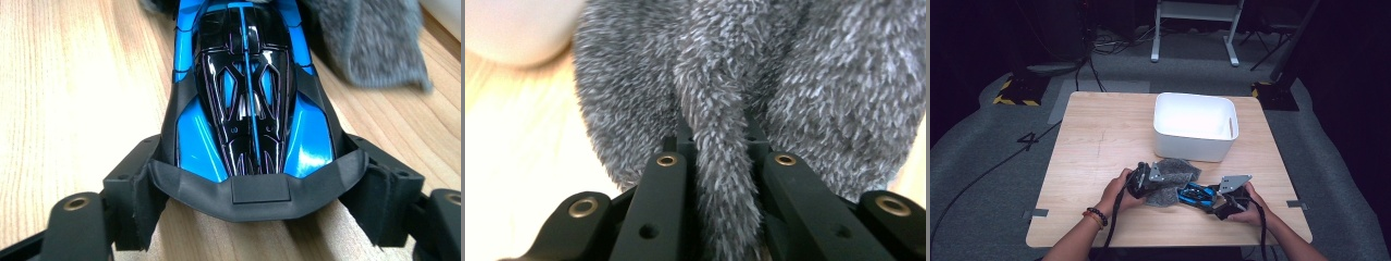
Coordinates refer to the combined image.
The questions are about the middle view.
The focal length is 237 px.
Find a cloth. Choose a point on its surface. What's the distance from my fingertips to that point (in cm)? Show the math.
Where the fingertips would meet: pixel (716, 134), depth ≈ 11.2 cm
Cloth: pixel (803, 81), depth ≈ 10.1 cm
Ahead = object depth - fingertip depth = 10.1 - 11.2 = -1.1 cm
Right of the fingertips ≈ 3.7 cm
Down from the fingertips ≈ -2.3 cm
Straight-line distance = √(ahead² + right² + down²) = √((-1.1)² + 3.7² + (-2.3)²) = 4.5 cm
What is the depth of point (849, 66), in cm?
9.7
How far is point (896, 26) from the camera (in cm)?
9.3
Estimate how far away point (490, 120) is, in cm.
14.6
